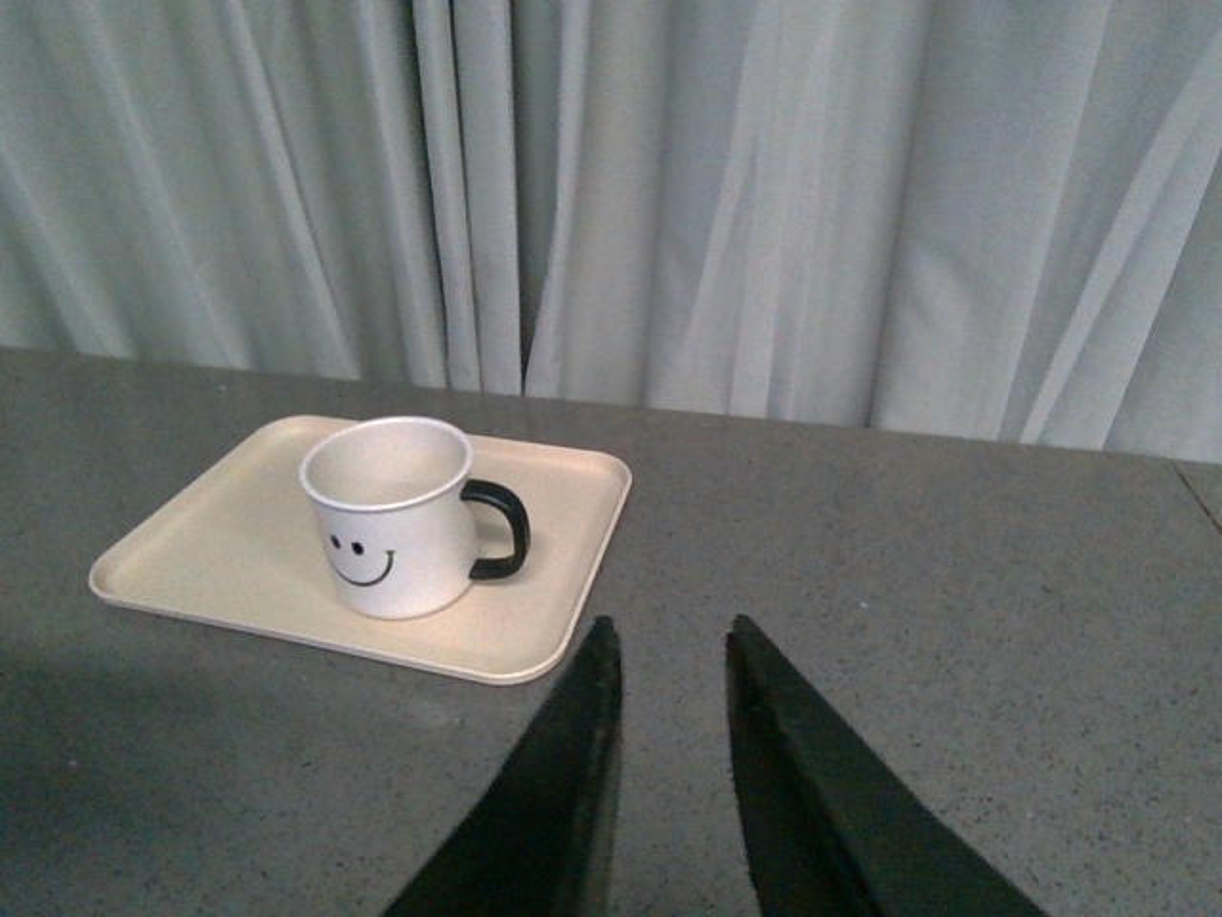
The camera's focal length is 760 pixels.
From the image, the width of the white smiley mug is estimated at 3.9 inches.
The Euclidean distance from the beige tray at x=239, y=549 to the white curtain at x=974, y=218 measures 21.3 inches.
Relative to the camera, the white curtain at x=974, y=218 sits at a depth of 20.2 inches.
